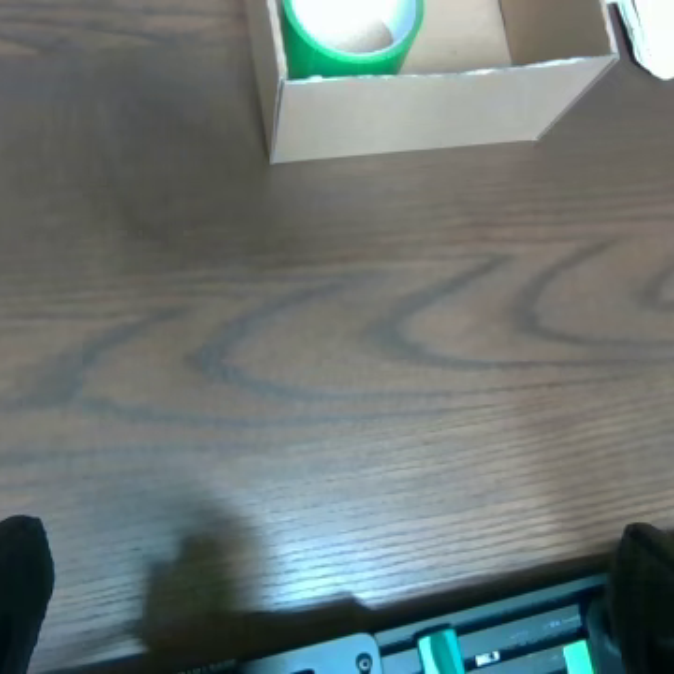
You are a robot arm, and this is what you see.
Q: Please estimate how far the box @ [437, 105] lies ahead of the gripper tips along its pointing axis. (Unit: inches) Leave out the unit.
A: 11.9
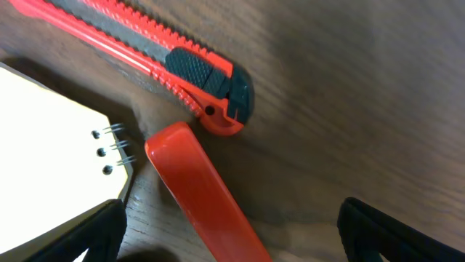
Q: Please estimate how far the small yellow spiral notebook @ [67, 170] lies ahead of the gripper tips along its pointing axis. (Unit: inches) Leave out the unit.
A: 0.5
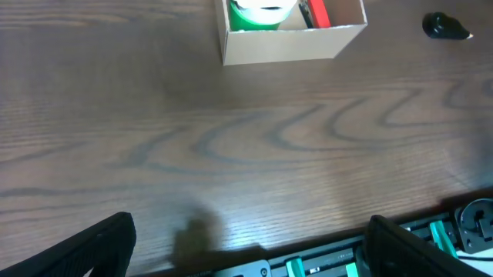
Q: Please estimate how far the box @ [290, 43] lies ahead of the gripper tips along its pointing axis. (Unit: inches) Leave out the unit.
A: 11.8
